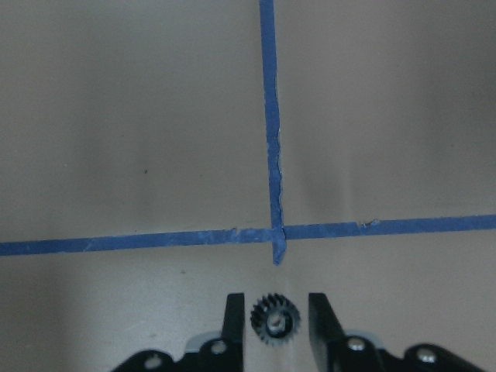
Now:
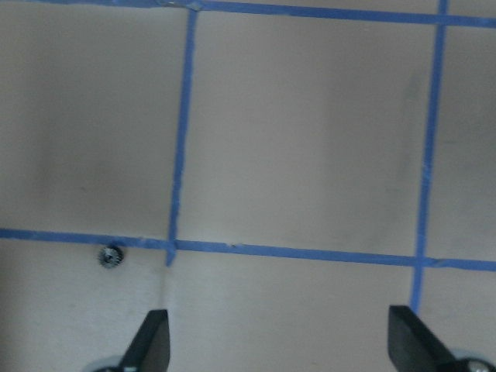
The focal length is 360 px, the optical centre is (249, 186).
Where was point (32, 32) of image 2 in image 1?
out of view
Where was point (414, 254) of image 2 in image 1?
out of view
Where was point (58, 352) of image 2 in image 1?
out of view
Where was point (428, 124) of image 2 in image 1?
out of view
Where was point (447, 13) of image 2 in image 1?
out of view
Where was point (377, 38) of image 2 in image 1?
out of view
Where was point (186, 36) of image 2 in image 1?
out of view
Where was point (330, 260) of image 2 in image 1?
out of view
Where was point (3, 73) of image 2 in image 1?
[52, 50]
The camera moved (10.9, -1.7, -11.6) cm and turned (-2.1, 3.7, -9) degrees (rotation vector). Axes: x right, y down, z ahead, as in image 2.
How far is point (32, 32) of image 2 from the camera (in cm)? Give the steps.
Match in image 1: out of view, so can't triangulate
Depth ≈ 36.5 cm
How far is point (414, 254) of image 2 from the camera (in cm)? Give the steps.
Match in image 1: out of view, so can't triangulate
Depth ≈ 37.4 cm
